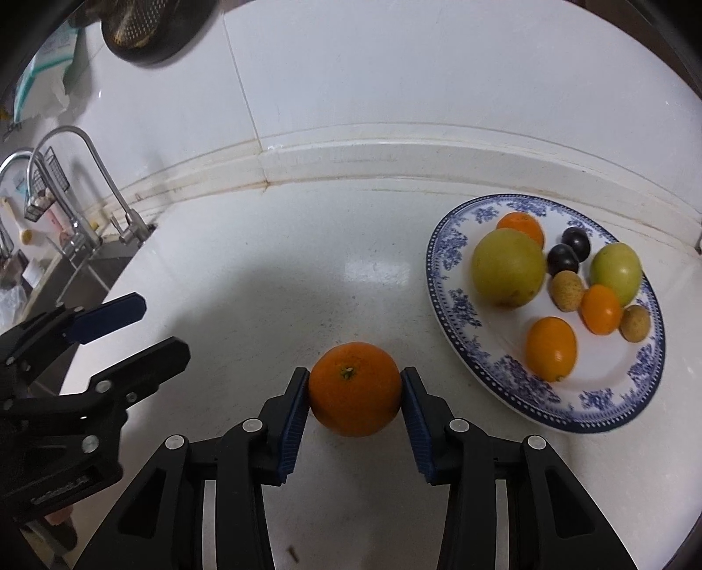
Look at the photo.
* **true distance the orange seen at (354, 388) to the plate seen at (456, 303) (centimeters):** 9.2
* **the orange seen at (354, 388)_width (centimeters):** 3.5
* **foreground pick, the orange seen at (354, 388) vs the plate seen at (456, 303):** orange
